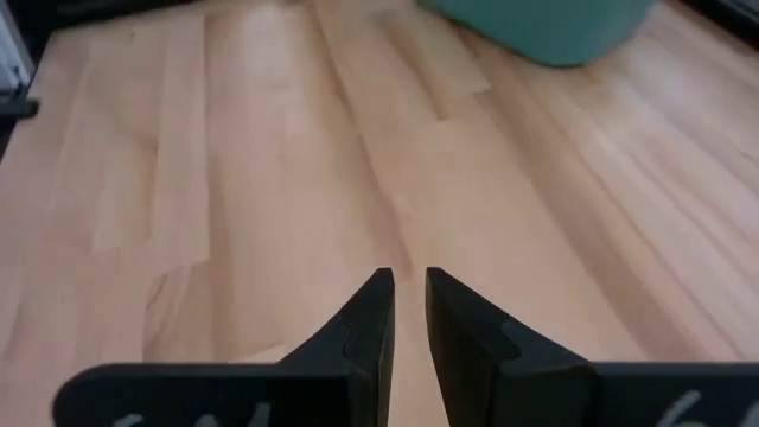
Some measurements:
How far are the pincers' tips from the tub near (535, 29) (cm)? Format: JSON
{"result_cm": 33.0}
